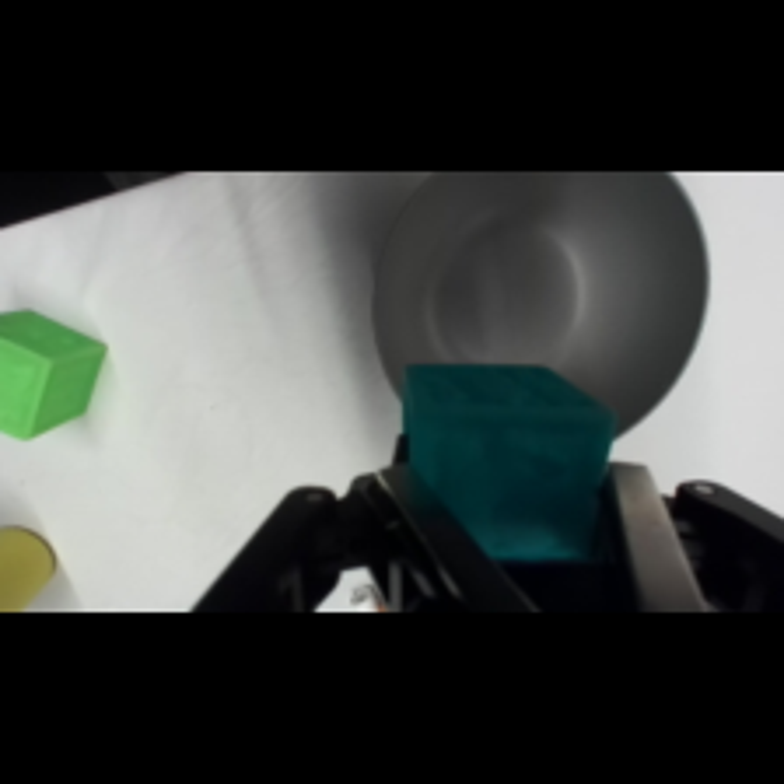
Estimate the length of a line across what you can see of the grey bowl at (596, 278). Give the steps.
Physical size ≈ 17.4 cm
Edge pixels: (376, 302), (705, 302)
Size in pixels = 705 - 376 = 329 px
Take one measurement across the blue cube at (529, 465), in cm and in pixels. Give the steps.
Physical size ≈ 5.0 cm
Edge pixels: (411, 465), (607, 465)
Size in pixels = 607 - 411 = 196 px
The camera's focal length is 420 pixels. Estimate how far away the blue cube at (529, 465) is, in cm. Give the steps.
Distance = focal length × physical size / size in pixels = 420 × 5.0 / 196 = 10.7 cm
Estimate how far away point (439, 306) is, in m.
0.280
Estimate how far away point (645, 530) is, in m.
0.088
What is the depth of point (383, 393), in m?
0.300
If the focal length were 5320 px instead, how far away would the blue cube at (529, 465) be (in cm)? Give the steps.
Distance = focal length × physical size / size in pixels = 5320 × 5.0 / 196 = 135.7 cm
